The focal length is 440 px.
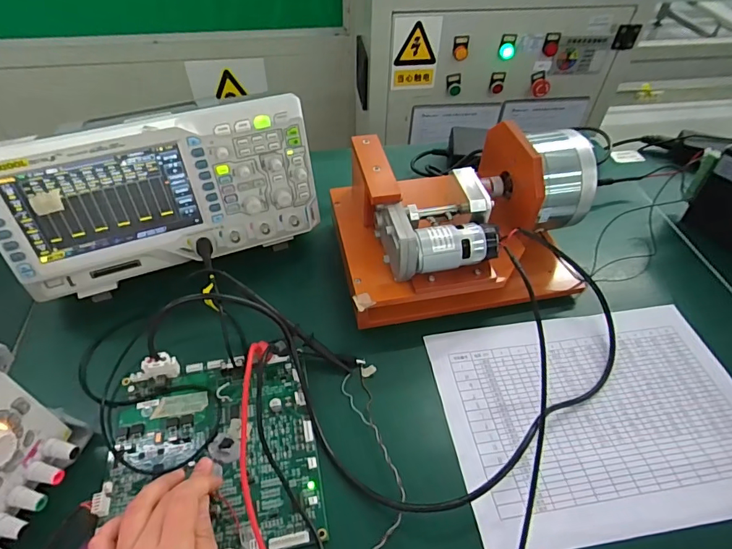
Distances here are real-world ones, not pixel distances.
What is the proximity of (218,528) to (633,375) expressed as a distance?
408 millimetres

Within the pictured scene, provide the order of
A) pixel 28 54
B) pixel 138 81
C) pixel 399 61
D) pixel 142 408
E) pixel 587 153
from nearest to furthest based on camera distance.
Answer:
1. pixel 142 408
2. pixel 587 153
3. pixel 399 61
4. pixel 28 54
5. pixel 138 81

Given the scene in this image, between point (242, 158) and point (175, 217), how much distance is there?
9.4 cm

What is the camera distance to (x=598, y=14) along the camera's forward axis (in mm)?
924

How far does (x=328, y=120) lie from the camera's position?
131.9cm

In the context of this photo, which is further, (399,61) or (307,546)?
(399,61)

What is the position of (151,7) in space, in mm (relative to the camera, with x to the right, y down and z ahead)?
(-696, -864, 1432)

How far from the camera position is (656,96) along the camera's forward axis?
152.6cm

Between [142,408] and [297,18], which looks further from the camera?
[297,18]

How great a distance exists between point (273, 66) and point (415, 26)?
0.45 m

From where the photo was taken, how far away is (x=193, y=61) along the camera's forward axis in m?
1.14

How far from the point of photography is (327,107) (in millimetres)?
1299

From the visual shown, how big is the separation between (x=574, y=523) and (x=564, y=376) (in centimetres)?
13.6

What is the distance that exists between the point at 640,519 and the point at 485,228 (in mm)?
283

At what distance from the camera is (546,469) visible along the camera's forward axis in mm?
384

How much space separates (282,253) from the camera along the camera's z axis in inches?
22.14

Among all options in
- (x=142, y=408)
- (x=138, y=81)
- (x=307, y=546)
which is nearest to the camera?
(x=307, y=546)

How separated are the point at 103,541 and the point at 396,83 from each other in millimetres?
945

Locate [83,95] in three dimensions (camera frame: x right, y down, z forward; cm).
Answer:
(-79.0, -50.0, 123.4)

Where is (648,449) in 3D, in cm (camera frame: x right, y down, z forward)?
(25.0, 15.5, 39.1)

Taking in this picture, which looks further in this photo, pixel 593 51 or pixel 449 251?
pixel 593 51

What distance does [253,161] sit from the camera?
1.516 feet

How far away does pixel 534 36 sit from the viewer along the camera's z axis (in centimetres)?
93.8
